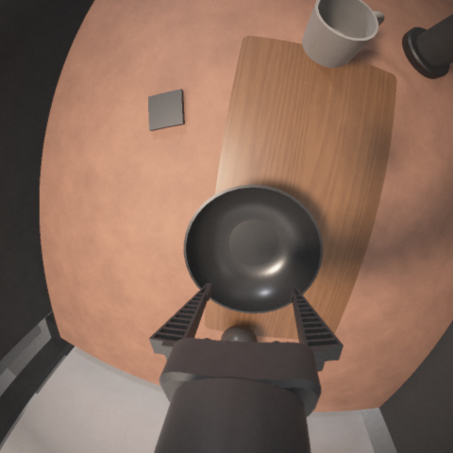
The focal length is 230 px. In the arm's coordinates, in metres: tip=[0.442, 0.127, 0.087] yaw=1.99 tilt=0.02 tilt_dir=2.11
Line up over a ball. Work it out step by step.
Ball: at (239, 334)
Going straight down, the gripper lands at: (253, 241)
Error right in the picture ≈ -0.021 m
Error up in the picture ≈ -0.130 m
Picture right, in the arm's axes = (cos(yaw), sin(yaw)) = (cos(1.99), sin(1.99)) = (-0.407, 0.913)
Picture up, in the arm's axes = (-sin(yaw), cos(yaw)) = (-0.913, -0.407)
Move = error right × picture right + error up × picture up = -0.021 × (-0.407, 0.913) + (-0.130) × (-0.913, -0.407) = (0.127, 0.034) m
Goal = tip + move = (0.442, 0.127) + (0.127, 0.034) = (0.569, 0.161) m
Length of the move = √(0.127² + 0.034²) = 0.131 m
Lined up before moving (within 0.02 m)? 0.131 ≥ 0.02, so no
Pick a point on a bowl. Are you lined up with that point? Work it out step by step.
Bowl: at (253, 248)
Going straight down, the gripper lands at: (253, 241)
Error right in the picture ≈ 0.000 m
Error up in the picture ≈ -0.010 m
Picture right, in the arm's axes = (cos(yaw), sin(yaw)) = (cos(1.99), sin(1.99)) = (-0.407, 0.913)
Picture up, in the arm's axes = (-sin(yaw), cos(yaw)) = (-0.913, -0.407)
Move = error right × picture right + error up × picture up = 0.000 × (-0.407, 0.913) + (-0.010) × (-0.913, -0.407) = (0.009, 0.004) m
Goal = tip + move = (0.442, 0.127) + (0.009, 0.004) = (0.451, 0.131) m
Length of the move = √(0.009² + 0.004²) = 0.010 m
Lined up (within 0.02 m)? 0.010 < 0.02, so yes
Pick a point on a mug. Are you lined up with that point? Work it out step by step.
Mug: at (344, 22)
Going straight down, the gripper lands at: (253, 241)
Error right in the picture ≈ 0.114 m
Error up in the picture ≈ 0.298 m
Picture right, in the arm's axes = (cos(yaw), sin(yaw)) = (cos(1.99), sin(1.99)) = (-0.407, 0.913)
Picture up, in the arm's axes = (-sin(yaw), cos(yaw)) = (-0.913, -0.407)
Move = error right × picture right + error up × picture up = 0.114 × (-0.407, 0.913) + 0.298 × (-0.913, -0.407) = (-0.318, -0.017) m
Goal = tip + move = (0.442, 0.127) + (-0.318, -0.017) = (0.124, 0.110) m
Length of the move = √((-0.318)² + (-0.017)²) = 0.318 m
Lined up (within 0.02 m)? 0.318 ≥ 0.02, so no
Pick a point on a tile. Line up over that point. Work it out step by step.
Tile: at (166, 109)
Going straight down, the gripper lands at: (253, 241)
Error right in the picture ≈ -0.110 m
Error up in the picture ≈ 0.173 m
Picture right, in the arm's axes = (cos(yaw), sin(yaw)) = (cos(1.99), sin(1.99)) = (-0.407, 0.913)
Picture up, in the arm's axes = (-sin(yaw), cos(yaw)) = (-0.913, -0.407)
Move = error right × picture right + error up × picture up = -0.110 × (-0.407, 0.913) + 0.173 × (-0.913, -0.407) = (-0.113, -0.171) m
Goal = tip + move = (0.442, 0.127) + (-0.113, -0.171) = (0.329, -0.044) m
Length of the move = √((-0.113)² + (-0.171)²) = 0.205 m
Lined up before moving (within 0.02 m)? 0.205 ≥ 0.02, so no
